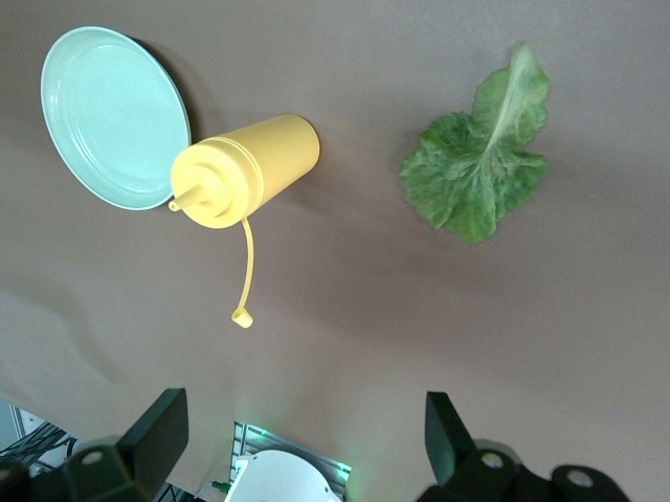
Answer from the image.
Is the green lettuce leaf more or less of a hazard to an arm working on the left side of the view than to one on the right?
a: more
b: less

b

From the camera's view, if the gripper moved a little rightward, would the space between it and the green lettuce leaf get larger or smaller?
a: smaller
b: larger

a

